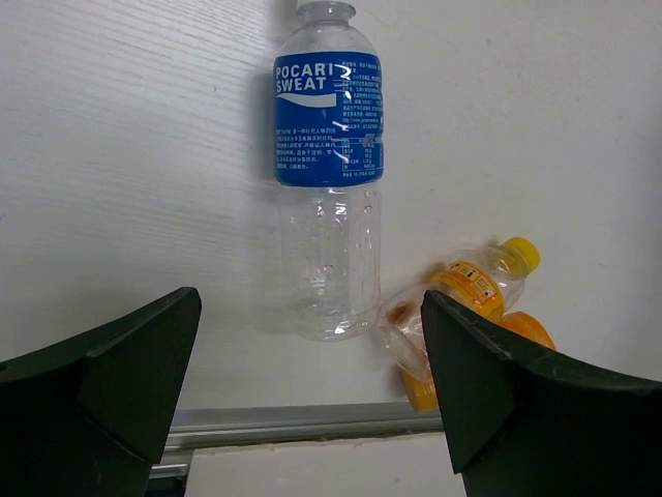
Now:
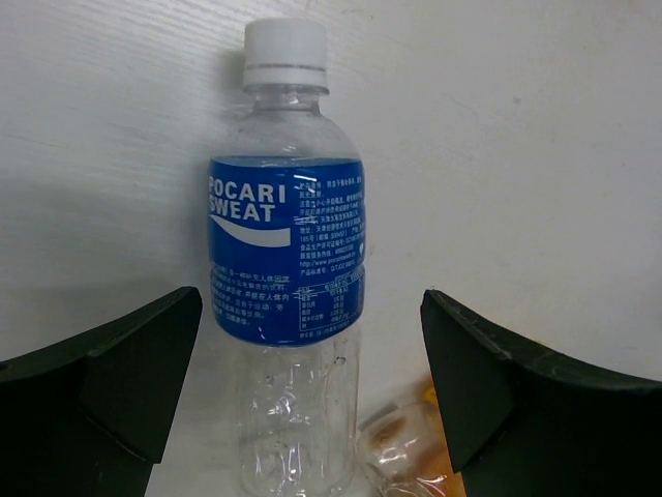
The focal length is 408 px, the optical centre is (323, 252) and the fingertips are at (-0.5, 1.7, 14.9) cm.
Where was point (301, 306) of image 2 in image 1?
[344, 151]
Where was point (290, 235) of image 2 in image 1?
[336, 98]
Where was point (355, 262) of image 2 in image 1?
[378, 128]
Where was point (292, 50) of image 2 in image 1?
out of view
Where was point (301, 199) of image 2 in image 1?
[343, 73]
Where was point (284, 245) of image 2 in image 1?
[332, 106]
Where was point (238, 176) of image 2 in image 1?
[300, 60]
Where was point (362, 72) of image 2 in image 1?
[373, 13]
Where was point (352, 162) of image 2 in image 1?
[373, 55]
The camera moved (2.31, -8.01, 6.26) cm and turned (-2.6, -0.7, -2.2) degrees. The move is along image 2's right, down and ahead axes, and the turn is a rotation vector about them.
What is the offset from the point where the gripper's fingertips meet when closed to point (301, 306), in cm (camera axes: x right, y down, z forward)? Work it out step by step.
Same point in image 1: (344, 151)
Lens distortion: small
Without the rotation = (344, 151) rotated by (2.6, 0.7, 2.2) degrees = (354, 132)
Parallax in y = 132 − 306 = -174 px
Pixels from centre = 132 − 252 = -120 px
Depth = (focal length × move down − pixels from centre × move ahead) / parallax = (408 × (-8.01) − (-120) × 6.26) / (-174) = (-3268.08 − (-751.2)) / (-174) = -2516.88 / (-174) = 14.5 cm
Right of the camera = (x − centre x) × depth / focal length = (301 − 323) × 14.5 / 408 = -0.8 cm
Down from the camera = (y − centre y) × depth / focal length = (306 − 252) × 14.5 / 408 = 1.9 cm
From the fingertips = (right, down, depth) − fingertips = (-0.8, 1.9, 14.5) − (-0.5, 1.7, 14.9) = (-0.3, 0.2, -0.4) cm
Would the fingertips close on that exact spot? yes
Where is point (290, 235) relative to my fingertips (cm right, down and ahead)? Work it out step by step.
Same point in image 1: (336, 98)
Lens distortion: small
Without the rotation = (336, 98) rotated by (2.6, 0.7, 2.2) degrees = (348, 77)
Parallax in y = 77 − 235 = -158 px
Pixels from centre = 77 − 252 = -175 px
Depth = (focal length × move down − pixels from centre × move ahead) / parallax = (408 × (-8.01) − (-175) × 6.26) / (-158) = (-3268.08 − (-1095.5)) / (-158) = -2172.58 / (-158) = 13.8 cm
Right of the camera = (x − centre x) × depth / focal length = (290 − 323) × 13.8 / 408 = -1.1 cm
Down from the camera = (y − centre y) × depth / focal length = (235 − 252) × 13.8 / 408 = -0.6 cm
From the fingertips = (right, down, depth) − fingertips = (-1.1, -0.6, 13.8) − (-0.5, 1.7, 14.9) = (-0.6, -2.3, -1.1) cm
Would the fingertips close on that exact spot? no
